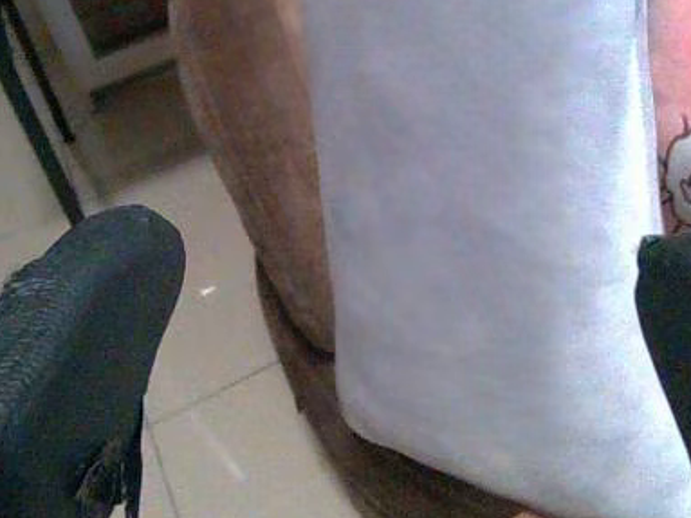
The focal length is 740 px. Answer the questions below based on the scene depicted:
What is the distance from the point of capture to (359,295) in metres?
0.463

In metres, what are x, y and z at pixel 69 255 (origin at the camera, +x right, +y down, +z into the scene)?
(-0.030, 0.000, 0.080)

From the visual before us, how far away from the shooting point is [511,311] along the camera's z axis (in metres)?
0.389

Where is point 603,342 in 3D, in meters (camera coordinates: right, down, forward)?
(0.131, 0.042, 0.376)

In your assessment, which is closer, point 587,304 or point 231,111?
point 587,304

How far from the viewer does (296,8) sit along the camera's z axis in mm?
543

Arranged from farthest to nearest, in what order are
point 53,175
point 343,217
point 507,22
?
point 53,175
point 343,217
point 507,22

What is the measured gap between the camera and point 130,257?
0.085m

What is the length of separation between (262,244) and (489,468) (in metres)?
0.222

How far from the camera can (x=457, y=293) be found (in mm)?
407

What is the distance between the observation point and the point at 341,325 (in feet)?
1.611

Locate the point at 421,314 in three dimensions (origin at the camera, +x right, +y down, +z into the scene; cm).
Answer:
(4.5, 3.2, 43.0)

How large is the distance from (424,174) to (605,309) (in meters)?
0.116

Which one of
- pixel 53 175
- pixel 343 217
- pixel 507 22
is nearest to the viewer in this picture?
pixel 507 22

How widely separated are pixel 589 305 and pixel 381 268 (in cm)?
12.5

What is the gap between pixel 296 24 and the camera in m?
0.538

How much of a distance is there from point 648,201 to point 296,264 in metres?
0.254

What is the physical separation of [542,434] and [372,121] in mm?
196

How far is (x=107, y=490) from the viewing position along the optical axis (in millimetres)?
69

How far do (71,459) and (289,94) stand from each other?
473 millimetres

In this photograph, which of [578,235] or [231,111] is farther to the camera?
[231,111]

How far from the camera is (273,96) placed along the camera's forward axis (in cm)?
51.8

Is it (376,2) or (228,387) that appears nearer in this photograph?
(376,2)
